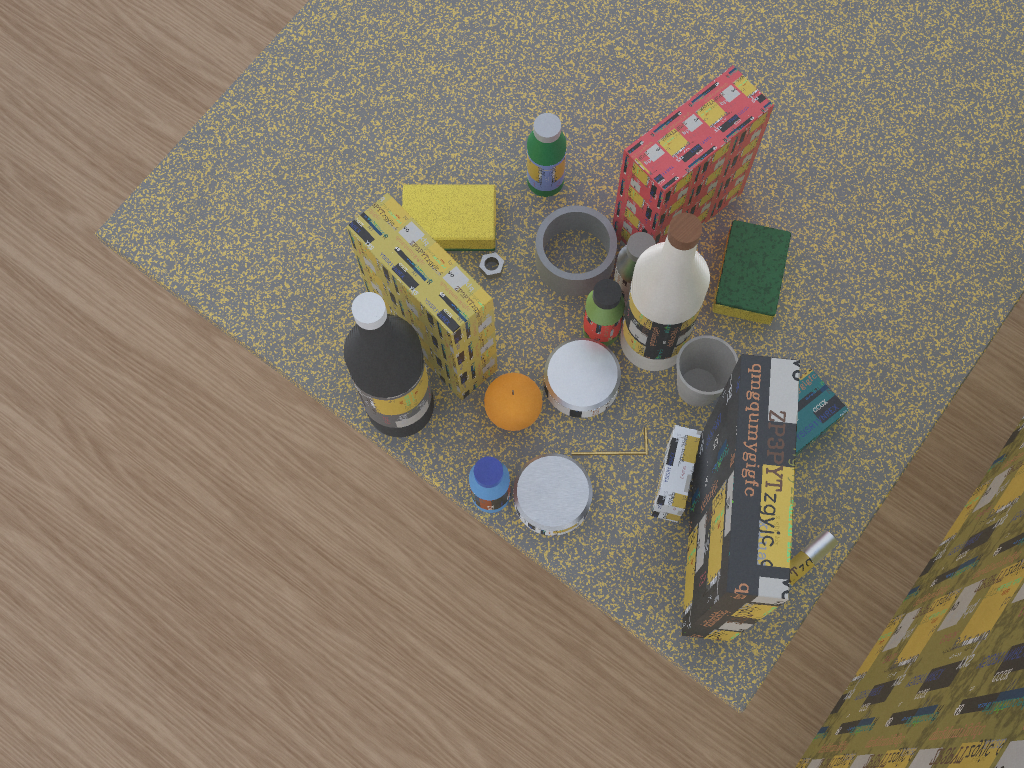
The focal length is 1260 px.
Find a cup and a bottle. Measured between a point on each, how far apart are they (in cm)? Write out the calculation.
Cup: pixel (704, 369), depth ~ 141.7 cm
Bottle: pixel (604, 312), depth ~ 134.4 cm
Difference in the image plane ~ 13.2 cm
Depth difference = 141.7 - 134.4 = 7.3 cm
Straight-line distance = sqrt(difference in the image plane**2 + depth difference**2) = sqrt(13.2**2 + 7.3**2) = 15.1 cm
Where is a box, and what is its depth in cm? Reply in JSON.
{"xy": [743, 501], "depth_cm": 105.6}
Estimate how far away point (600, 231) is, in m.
1.449
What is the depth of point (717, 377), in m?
1.406
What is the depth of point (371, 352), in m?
1.188
